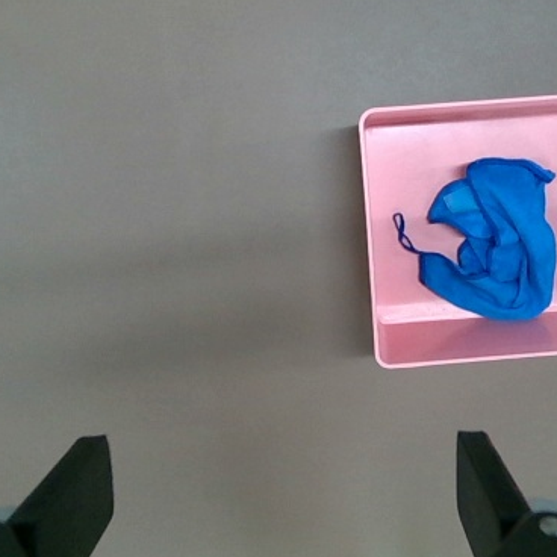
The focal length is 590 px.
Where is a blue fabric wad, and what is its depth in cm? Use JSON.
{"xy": [503, 274], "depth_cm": 61.8}
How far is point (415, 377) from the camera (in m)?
0.662
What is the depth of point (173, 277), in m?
0.646
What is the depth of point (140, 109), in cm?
61.9
